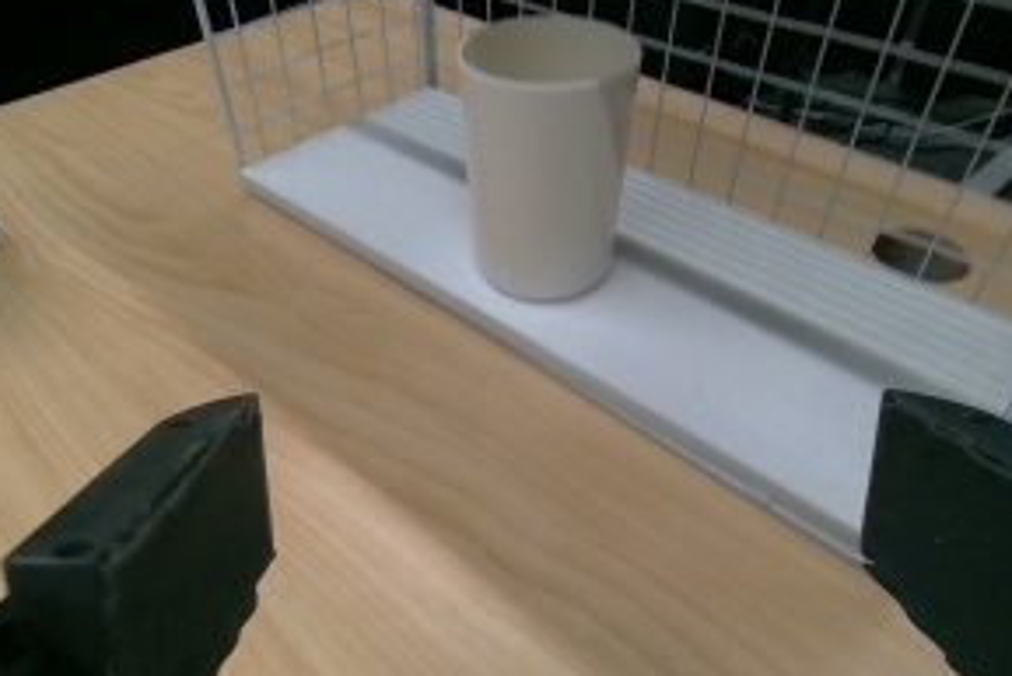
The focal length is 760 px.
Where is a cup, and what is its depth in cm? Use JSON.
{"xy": [548, 155], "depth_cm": 29.2}
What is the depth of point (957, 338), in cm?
32.9
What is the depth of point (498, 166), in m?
0.305
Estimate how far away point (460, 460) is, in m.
0.301
